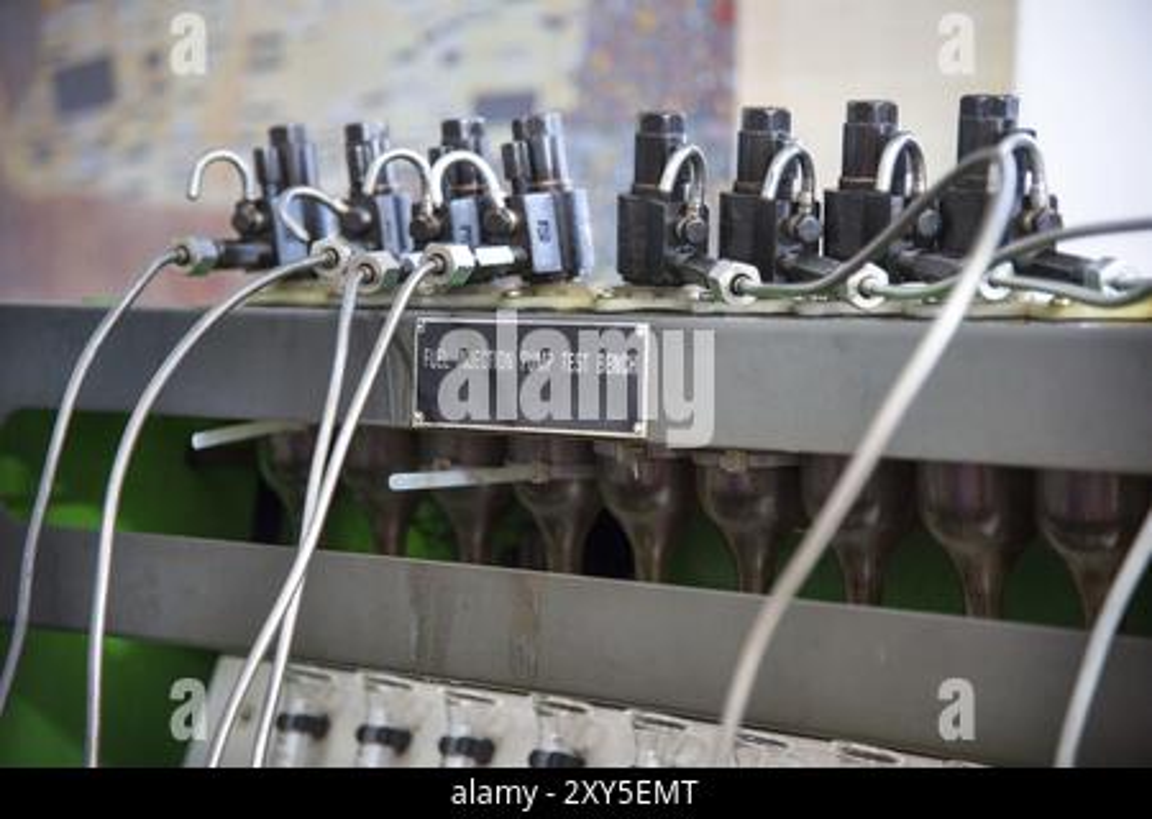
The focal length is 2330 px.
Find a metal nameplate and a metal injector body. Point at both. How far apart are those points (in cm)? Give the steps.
Metal nameplate: at (531, 374), depth ≈ 126.7 cm
Metal injector body: at (974, 198), depth ≈ 122.8 cm
Offset in the image plane ≈ 25.2 cm
Depth offset = 126.7 - 122.8 = 3.9 cm
Total distance = √(offset in the image plane² + depth offset²) = √(25.2² + 3.9²) = 25.5 cm
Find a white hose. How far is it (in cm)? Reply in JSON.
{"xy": [871, 446], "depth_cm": 102.0}
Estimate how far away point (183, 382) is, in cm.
139.3
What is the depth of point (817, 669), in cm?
120.0
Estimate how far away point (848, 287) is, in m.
1.21
